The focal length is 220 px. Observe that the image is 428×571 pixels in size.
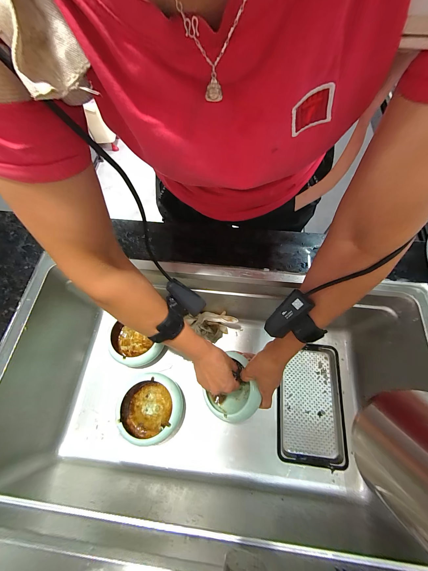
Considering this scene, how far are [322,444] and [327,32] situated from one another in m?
0.611

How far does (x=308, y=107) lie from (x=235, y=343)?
46.6cm

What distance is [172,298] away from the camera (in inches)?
14.25

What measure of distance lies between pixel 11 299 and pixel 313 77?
1.634 ft

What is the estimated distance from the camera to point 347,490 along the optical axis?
427mm

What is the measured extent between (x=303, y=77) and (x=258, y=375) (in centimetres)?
38.2

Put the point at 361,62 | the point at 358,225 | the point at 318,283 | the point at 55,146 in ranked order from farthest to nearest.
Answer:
the point at 318,283 → the point at 358,225 → the point at 55,146 → the point at 361,62

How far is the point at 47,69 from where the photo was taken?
0.420 ft

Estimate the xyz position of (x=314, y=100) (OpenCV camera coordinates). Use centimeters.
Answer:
(7.1, -13.1, 15.8)

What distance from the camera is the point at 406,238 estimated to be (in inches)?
8.57

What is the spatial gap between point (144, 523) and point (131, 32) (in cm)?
50.5

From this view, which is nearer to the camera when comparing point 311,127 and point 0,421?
point 311,127

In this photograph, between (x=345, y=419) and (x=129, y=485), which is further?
(x=345, y=419)

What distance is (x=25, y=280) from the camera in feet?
1.289

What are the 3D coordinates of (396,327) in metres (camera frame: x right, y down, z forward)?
(0.332, 0.077, 0.404)

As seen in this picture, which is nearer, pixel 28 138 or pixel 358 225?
pixel 28 138

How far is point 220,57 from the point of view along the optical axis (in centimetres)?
13.6

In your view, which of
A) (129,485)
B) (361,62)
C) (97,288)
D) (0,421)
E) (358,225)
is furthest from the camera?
(129,485)

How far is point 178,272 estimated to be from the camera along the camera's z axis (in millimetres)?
400

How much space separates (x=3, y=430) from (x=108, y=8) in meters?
0.512

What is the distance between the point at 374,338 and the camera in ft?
1.478

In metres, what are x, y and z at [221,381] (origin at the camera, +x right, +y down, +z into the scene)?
(0.013, 0.166, 0.384)

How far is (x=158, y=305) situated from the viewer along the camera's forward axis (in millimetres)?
334
